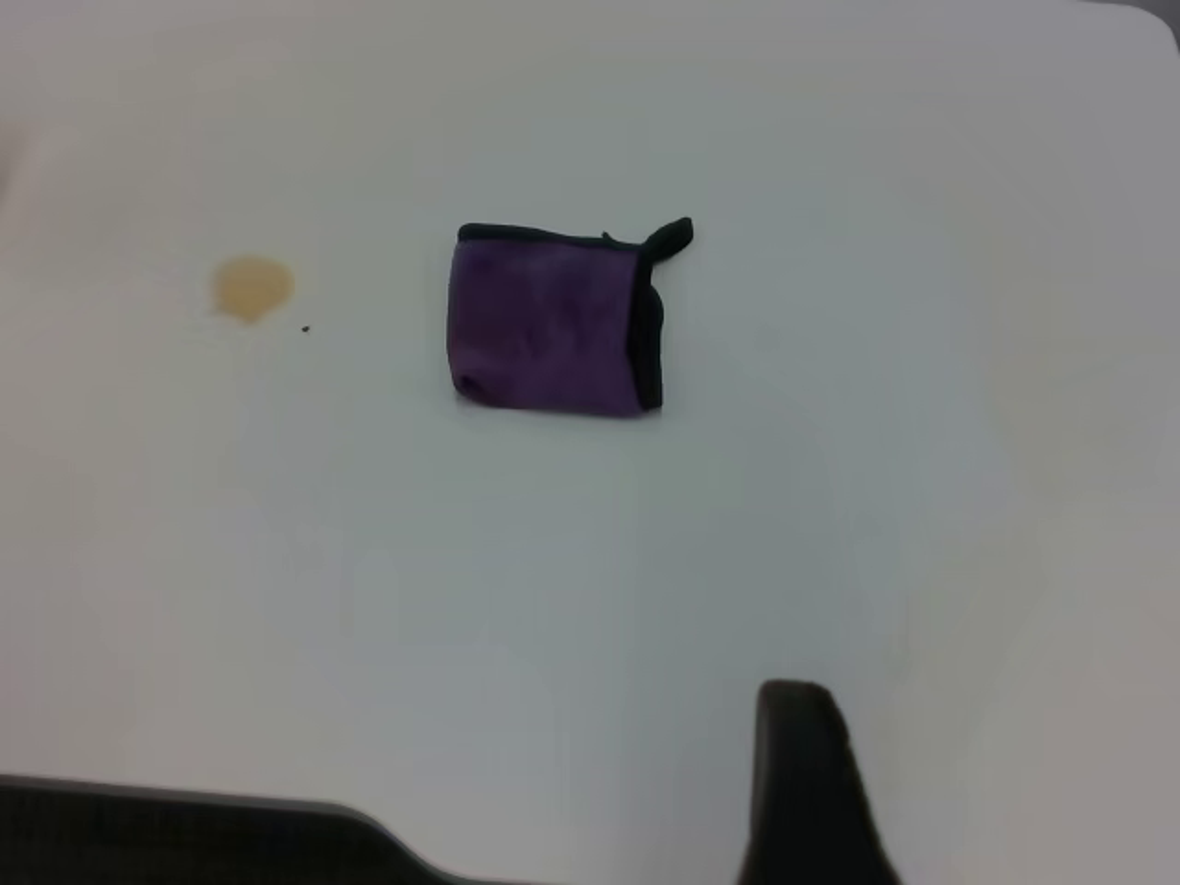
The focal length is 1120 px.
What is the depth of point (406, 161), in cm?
65.3
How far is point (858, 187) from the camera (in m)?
0.652
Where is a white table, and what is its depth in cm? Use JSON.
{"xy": [773, 533], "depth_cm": 53.6}
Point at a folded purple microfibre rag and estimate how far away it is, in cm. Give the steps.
Position in the image: (554, 323)
Edges: (449, 306), (663, 318)
Apparent span = sqrt((663 - 449)**2 + (318 - 306)**2) = 214 px
Physical span ~ 11.0 cm
Depth = focal length * physical span / apparent span = 1120 * 11.0 / 214 = 57.6 cm
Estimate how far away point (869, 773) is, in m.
0.479
